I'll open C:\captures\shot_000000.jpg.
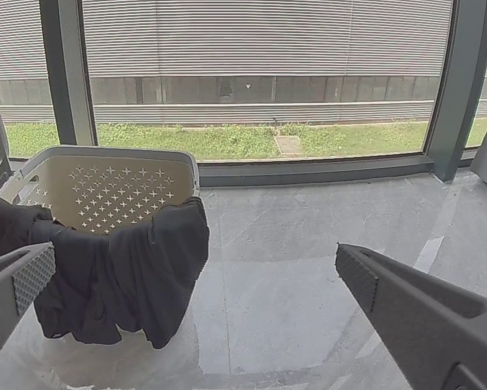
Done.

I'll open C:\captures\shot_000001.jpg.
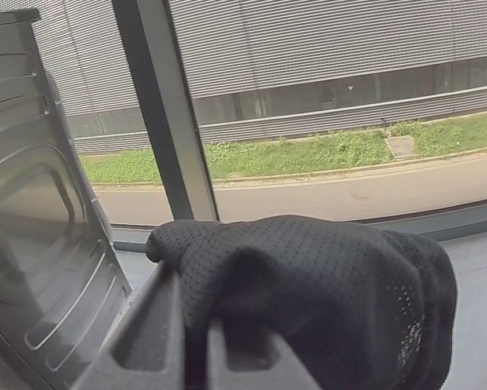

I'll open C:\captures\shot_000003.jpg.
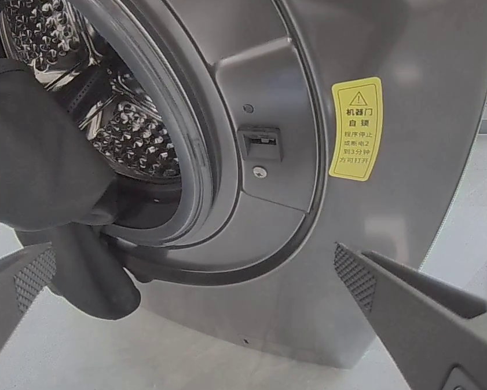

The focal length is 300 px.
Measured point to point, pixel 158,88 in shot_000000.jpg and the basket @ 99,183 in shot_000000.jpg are 419 mm apart.
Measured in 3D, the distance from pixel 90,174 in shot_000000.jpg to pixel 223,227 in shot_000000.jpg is 449 mm.
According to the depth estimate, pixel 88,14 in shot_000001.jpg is 608 mm from the camera.
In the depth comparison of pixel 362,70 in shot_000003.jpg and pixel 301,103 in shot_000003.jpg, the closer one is pixel 362,70 in shot_000003.jpg.
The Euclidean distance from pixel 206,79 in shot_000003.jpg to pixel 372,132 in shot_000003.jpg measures 79 mm.
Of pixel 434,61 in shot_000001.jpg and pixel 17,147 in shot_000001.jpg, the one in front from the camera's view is pixel 17,147 in shot_000001.jpg.
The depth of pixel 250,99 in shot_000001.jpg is 738 mm.
